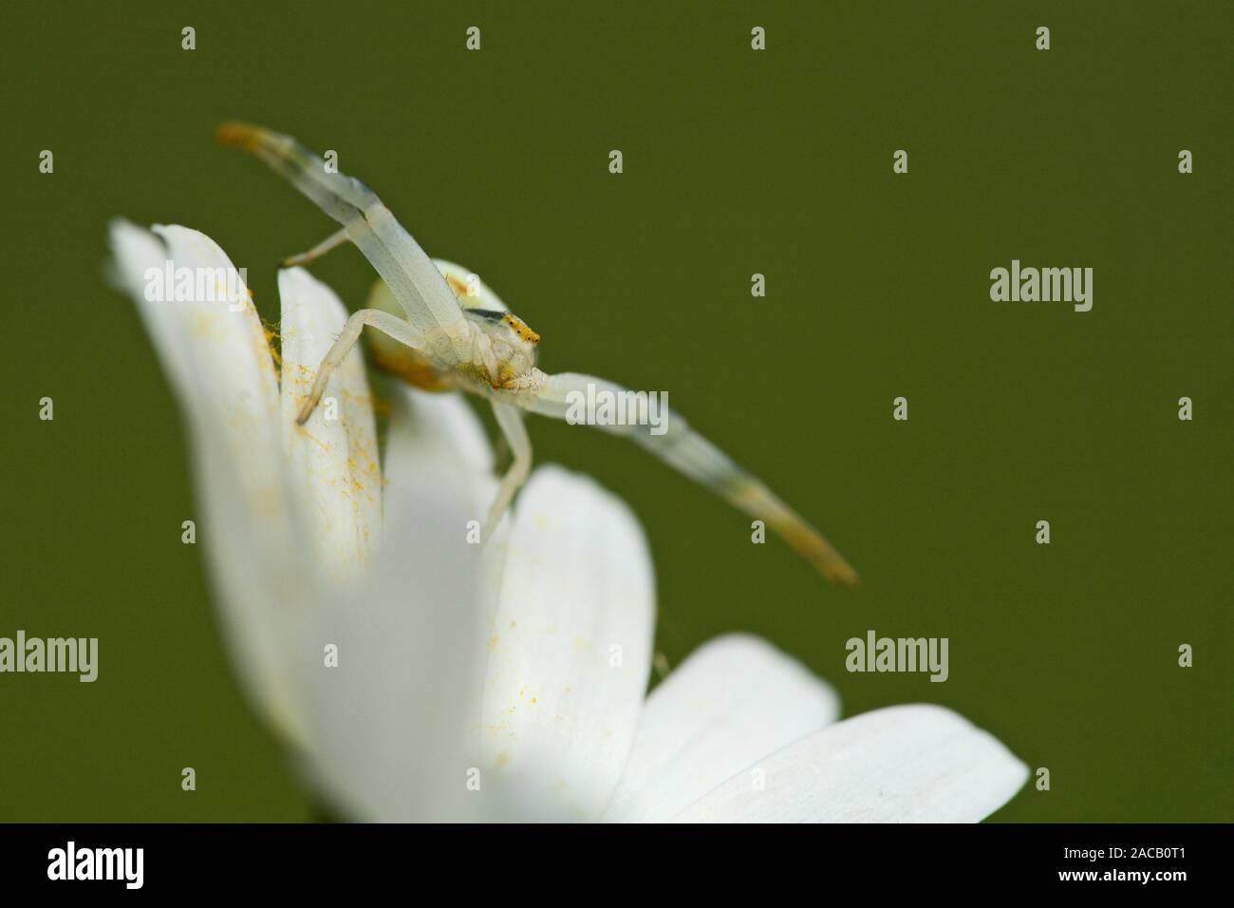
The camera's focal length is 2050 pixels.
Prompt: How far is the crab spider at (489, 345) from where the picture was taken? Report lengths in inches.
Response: 2.4 inches.

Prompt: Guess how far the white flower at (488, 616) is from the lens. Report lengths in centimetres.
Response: Somewhere near 6.0 centimetres.

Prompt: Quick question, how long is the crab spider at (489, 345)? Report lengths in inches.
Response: 0.9 inches.

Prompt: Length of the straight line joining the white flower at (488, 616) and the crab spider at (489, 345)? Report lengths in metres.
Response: That's roughly 0.008 metres.

